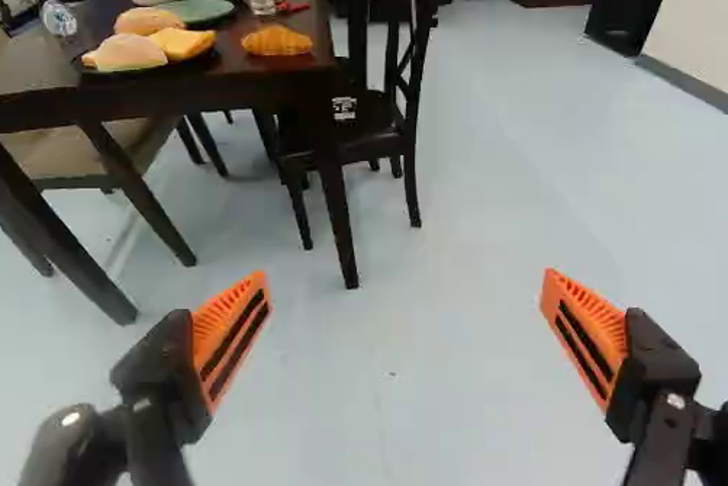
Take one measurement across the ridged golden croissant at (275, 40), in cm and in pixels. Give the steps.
Physical span ≈ 13.3 cm
Opposite edges: (242, 40), (311, 40)
Span in the image = 311 - 242 = 69 px
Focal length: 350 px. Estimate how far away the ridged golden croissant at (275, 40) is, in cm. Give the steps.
Distance = focal length × physical span / span in the image = 350 × 13.3 / 69 = 67.5 cm
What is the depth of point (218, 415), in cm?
83.9
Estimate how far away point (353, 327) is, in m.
1.013
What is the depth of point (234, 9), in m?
0.937
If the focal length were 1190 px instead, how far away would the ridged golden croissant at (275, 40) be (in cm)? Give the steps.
Distance = focal length × physical span / span in the image = 1190 × 13.3 / 69 = 229.4 cm
